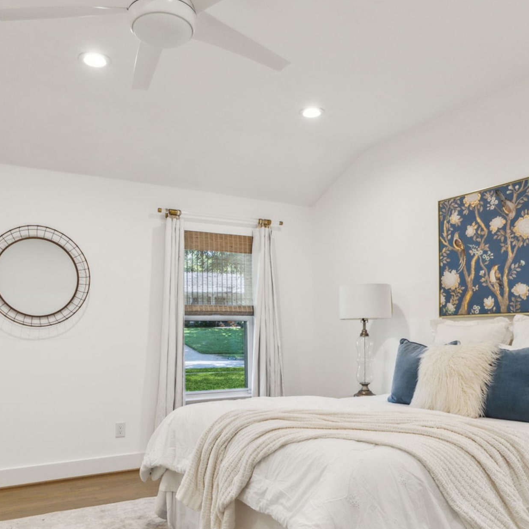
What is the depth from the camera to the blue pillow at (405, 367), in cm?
332.0
